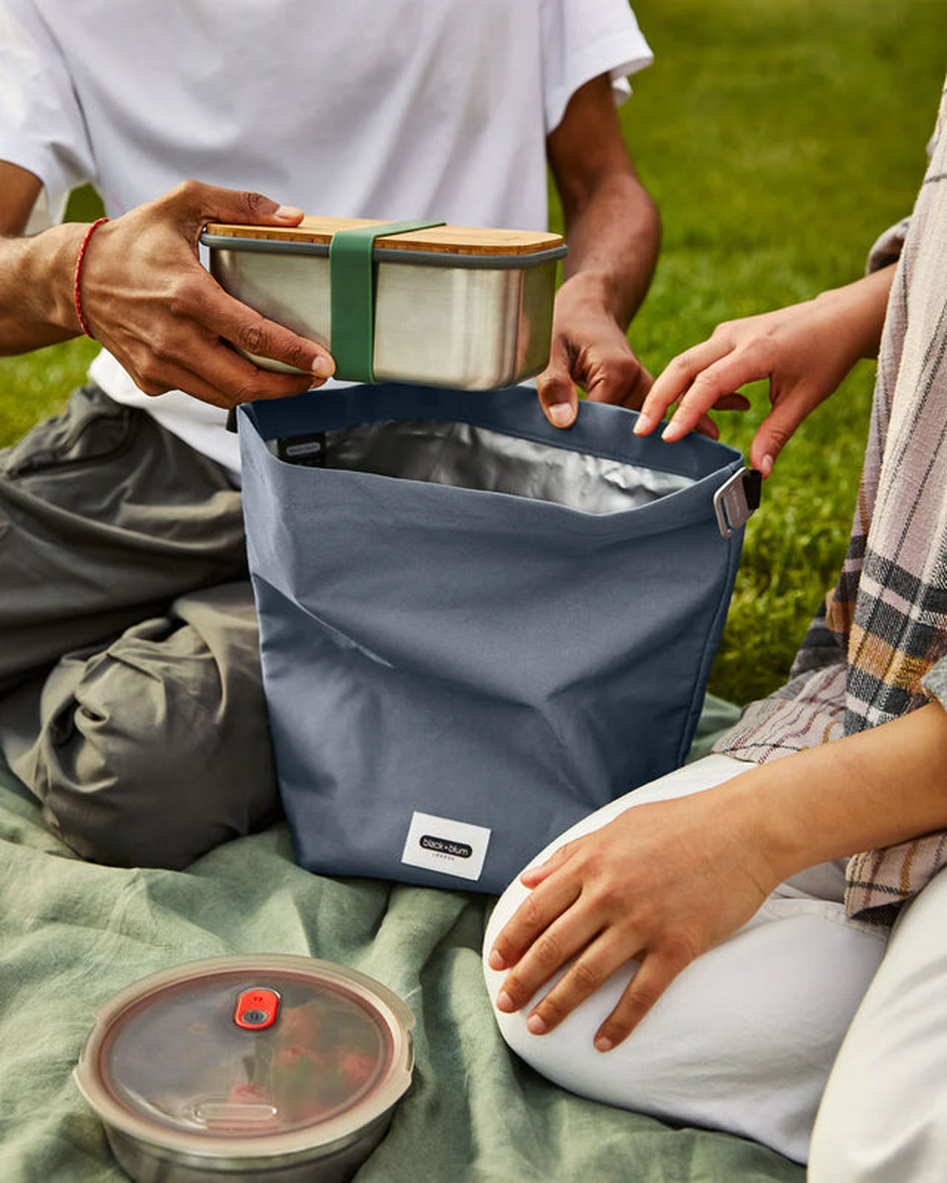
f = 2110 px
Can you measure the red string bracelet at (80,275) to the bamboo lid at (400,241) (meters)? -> 0.207 m
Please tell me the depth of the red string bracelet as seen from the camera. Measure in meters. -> 1.177 m
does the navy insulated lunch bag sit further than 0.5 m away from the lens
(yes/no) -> Yes
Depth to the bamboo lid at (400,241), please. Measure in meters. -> 1.079 m
